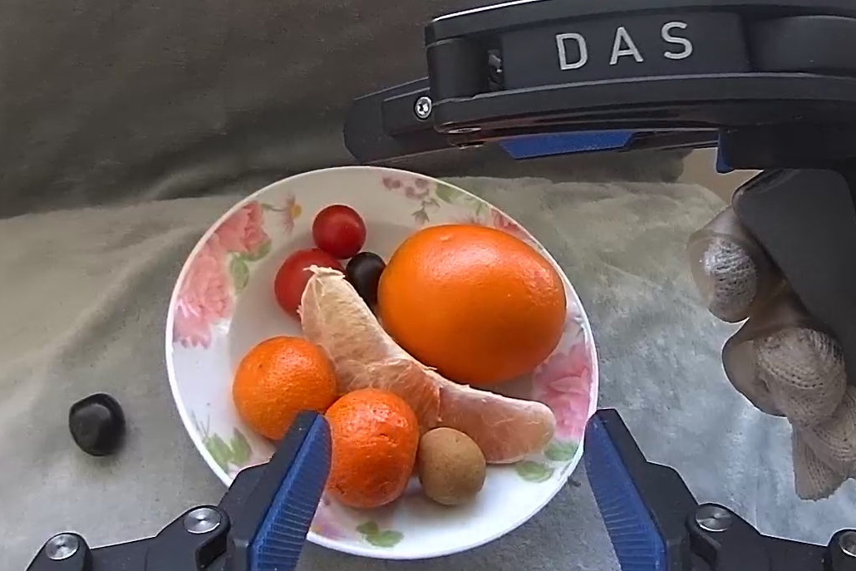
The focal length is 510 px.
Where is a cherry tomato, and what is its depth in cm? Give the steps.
Position in the image: (341, 231)
Edge pixels: (314, 218), (364, 243)
Span in the image = √((364 − 314)² + (243 − 218)²) = 56 px
Physical span ≈ 2.5 cm
Depth = focal length × physical span ÷ span in the image = 510 × 2.5 ÷ 56 = 22.8 cm
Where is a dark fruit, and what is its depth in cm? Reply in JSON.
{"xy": [364, 272], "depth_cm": 22.3}
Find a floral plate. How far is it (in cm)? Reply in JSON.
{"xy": [220, 309], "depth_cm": 19.3}
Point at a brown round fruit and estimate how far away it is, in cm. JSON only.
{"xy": [451, 467], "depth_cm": 16.4}
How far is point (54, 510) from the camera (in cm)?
13.8
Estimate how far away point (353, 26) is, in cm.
22.5
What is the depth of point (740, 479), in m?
0.23
